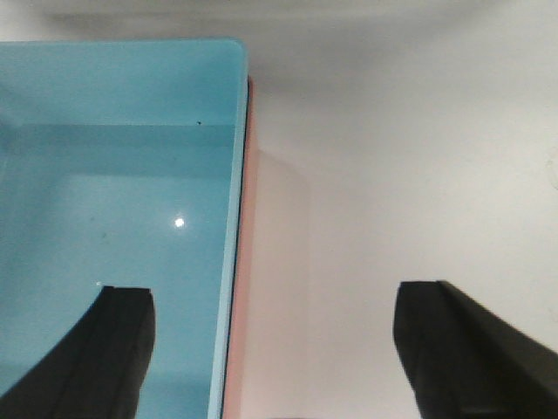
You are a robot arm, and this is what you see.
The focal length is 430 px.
Is the point at [190, 349] or is the point at [202, 33] the farther one from the camera?

the point at [202, 33]

Which has the larger depth value, the point at [306, 22] or the blue box near [112, 192]?

the point at [306, 22]

